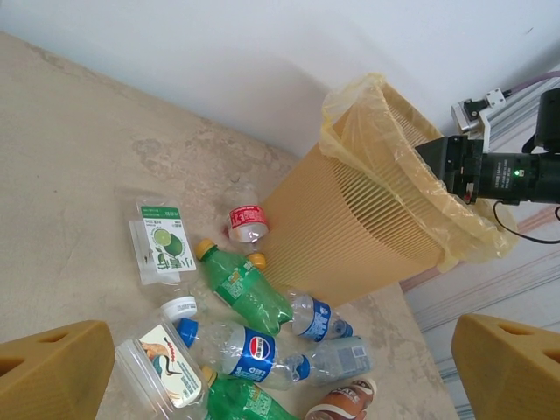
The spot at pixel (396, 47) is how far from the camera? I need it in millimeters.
690 millimeters

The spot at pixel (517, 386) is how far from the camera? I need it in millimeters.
69 millimeters

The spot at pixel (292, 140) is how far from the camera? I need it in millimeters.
833 millimeters

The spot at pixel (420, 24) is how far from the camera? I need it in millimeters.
659 millimeters

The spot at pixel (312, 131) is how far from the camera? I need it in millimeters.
826 millimeters

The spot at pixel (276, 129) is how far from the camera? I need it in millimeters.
794 millimeters

